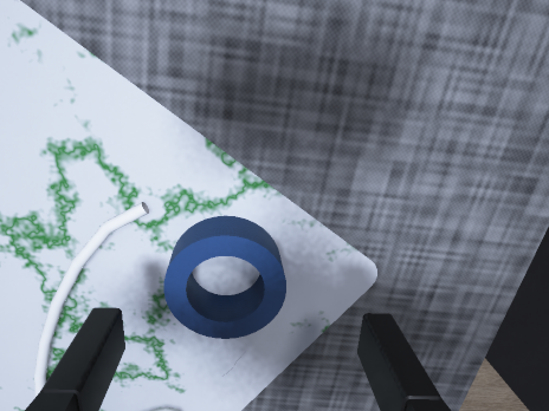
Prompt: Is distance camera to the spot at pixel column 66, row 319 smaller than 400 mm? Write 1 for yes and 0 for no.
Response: 1

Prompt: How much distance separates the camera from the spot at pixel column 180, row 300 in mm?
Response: 148 mm.

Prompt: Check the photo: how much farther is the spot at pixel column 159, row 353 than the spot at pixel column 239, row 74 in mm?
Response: 44 mm.

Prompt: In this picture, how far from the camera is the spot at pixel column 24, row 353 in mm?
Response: 173 mm.

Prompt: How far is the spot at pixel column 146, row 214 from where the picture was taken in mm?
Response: 149 mm.

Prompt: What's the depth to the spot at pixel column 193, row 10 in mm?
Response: 127 mm.

